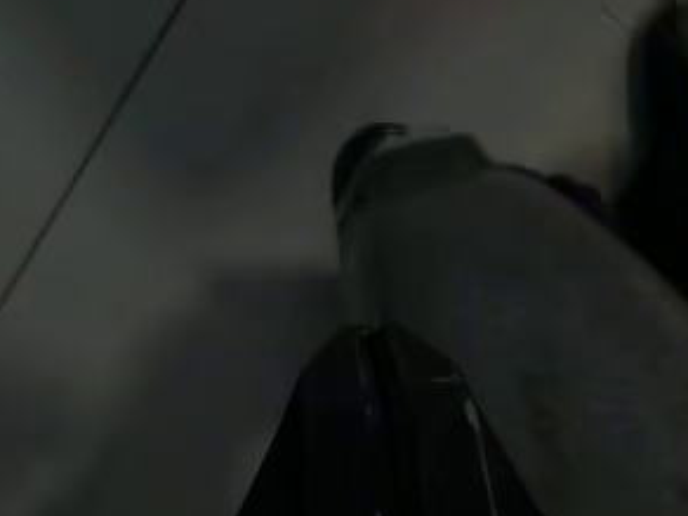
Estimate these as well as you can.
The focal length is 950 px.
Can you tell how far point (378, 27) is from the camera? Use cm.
61.5 centimetres
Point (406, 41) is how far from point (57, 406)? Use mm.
345 millimetres
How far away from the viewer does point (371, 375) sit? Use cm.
9.3 centimetres
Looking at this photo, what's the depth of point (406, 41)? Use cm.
61.8 centimetres
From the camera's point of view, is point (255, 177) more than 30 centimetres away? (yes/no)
yes
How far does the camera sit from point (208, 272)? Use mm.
644 millimetres
